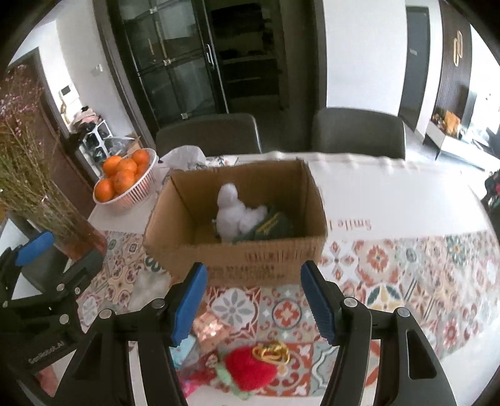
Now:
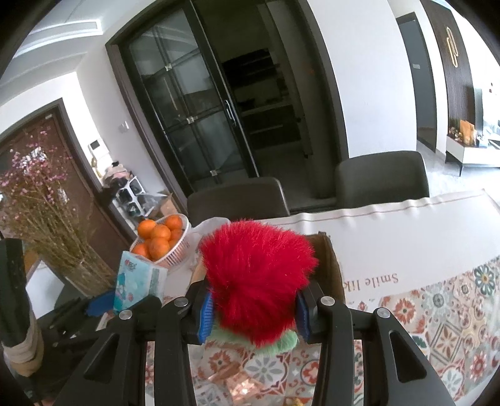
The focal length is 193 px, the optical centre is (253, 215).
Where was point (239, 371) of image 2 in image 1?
[206, 311]
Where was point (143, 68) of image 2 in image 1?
[126, 13]
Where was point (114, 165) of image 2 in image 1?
[83, 109]
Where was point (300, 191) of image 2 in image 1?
[271, 142]
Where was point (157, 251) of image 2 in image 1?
[122, 183]
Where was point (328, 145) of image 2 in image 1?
[306, 101]
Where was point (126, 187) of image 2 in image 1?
[93, 132]
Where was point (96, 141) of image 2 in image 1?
[67, 87]
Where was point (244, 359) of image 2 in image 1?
[211, 297]
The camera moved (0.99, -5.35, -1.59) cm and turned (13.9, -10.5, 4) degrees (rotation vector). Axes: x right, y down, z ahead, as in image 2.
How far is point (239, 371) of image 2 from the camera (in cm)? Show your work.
Same point in image 1: (206, 311)
Lens distortion: too large to triangulate
Depth by eye ≈ 25.9 cm
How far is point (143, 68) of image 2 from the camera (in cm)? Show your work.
Same point in image 1: (126, 13)
Lens distortion: too large to triangulate
Depth by eye ≈ 106.3 cm
